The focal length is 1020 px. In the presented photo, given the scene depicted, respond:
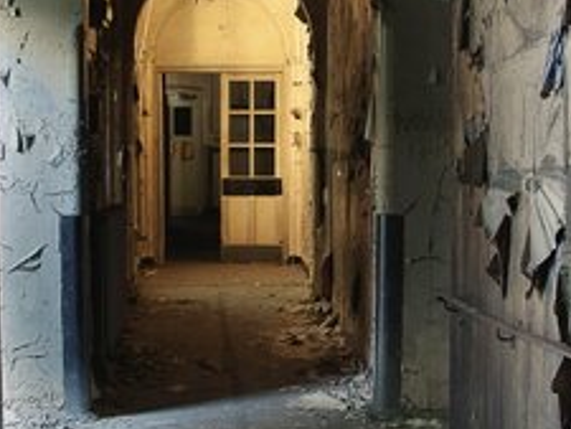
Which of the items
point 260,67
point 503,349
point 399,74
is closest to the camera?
point 503,349

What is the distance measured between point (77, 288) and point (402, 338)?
1.69 metres

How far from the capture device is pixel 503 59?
121 inches

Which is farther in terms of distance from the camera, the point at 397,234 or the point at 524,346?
the point at 397,234

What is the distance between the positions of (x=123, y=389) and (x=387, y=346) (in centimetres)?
164

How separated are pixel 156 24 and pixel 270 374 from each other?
6410 mm

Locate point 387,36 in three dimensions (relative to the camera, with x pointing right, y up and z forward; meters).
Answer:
(0.51, 0.90, 5.19)

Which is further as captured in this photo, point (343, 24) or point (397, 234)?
point (343, 24)

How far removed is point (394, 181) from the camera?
5223 millimetres

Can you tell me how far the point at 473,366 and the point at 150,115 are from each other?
877 centimetres

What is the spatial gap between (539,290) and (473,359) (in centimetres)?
80

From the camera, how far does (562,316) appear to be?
2.49 meters

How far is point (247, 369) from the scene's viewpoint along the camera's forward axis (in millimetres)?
6572

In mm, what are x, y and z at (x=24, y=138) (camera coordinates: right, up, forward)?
(-1323, 385, 5120)

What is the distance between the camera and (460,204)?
3.61 metres

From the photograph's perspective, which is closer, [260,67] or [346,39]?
[346,39]

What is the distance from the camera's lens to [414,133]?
522 cm

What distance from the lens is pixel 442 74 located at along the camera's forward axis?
5237 mm

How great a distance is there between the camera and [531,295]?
2762 millimetres

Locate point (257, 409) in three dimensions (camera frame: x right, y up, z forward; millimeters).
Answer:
(-152, -1058, 5520)

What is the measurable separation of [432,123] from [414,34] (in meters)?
0.46

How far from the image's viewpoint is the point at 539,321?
8.83 feet

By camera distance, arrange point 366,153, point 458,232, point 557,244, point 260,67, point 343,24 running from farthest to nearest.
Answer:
point 260,67 > point 343,24 > point 366,153 > point 458,232 > point 557,244
